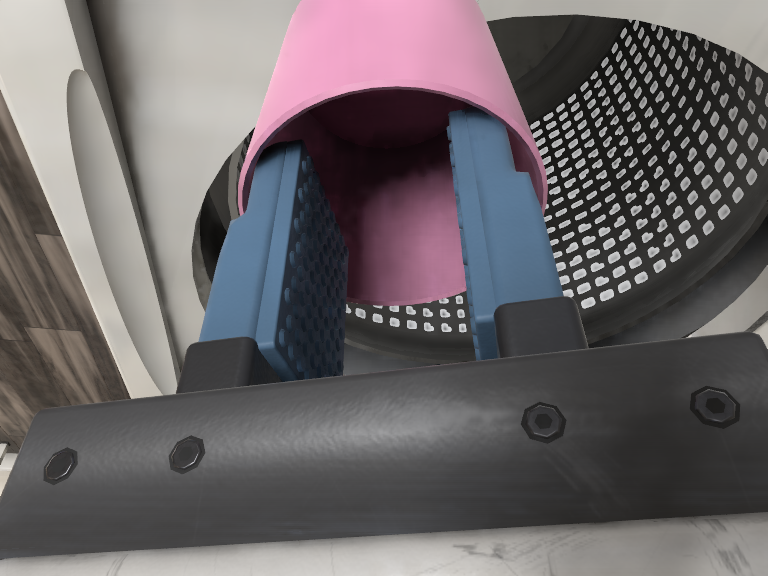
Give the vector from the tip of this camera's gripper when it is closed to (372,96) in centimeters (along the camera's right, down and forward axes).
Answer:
(-0.5, -3.5, 3.8)

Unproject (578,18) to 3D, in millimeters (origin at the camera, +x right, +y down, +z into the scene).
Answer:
(257, -356, 730)

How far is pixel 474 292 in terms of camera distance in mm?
83

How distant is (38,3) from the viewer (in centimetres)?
20.1

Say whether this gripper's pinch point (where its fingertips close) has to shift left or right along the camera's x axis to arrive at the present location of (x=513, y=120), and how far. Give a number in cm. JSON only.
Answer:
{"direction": "right", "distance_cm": 2.3}

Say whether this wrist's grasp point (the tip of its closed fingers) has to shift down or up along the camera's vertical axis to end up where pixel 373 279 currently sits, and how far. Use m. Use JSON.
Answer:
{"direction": "down", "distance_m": 0.020}

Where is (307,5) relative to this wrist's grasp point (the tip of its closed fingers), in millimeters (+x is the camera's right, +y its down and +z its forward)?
(-21, -47, 7)

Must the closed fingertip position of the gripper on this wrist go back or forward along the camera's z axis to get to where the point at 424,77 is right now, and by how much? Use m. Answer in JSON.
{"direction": "back", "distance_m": 0.031}

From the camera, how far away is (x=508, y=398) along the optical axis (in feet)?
0.21

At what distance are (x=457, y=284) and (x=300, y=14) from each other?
78mm

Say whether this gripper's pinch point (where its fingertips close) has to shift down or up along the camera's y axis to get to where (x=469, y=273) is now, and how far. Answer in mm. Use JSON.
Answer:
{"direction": "down", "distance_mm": 21}

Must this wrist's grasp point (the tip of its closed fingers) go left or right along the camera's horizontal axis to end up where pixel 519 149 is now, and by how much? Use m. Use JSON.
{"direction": "right", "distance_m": 0.030}

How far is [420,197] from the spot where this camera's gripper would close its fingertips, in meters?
0.04

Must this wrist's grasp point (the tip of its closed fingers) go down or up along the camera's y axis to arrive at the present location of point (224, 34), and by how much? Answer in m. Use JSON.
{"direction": "up", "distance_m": 0.081}

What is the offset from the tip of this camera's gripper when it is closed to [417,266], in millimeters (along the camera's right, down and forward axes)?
(8, 17, 25)

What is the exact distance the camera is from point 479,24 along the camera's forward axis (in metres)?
0.13

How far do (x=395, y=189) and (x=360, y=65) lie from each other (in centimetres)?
7.2

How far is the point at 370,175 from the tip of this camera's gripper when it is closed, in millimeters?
48

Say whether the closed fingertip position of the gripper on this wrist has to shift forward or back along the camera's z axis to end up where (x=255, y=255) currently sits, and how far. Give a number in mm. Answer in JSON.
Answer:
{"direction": "back", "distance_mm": 33}

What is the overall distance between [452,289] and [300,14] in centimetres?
7.9
